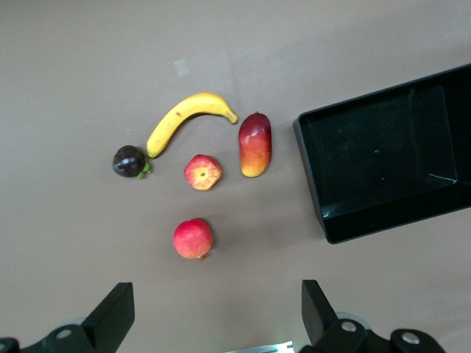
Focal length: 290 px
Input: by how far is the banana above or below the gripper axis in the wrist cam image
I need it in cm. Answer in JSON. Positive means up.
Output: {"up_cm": 17.3}
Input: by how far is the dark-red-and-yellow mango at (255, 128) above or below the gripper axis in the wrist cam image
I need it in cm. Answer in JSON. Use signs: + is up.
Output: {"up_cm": 12.4}
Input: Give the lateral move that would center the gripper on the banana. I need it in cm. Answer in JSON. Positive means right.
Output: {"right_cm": -5.4}
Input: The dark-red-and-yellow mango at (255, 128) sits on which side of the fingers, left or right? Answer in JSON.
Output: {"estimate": "right"}
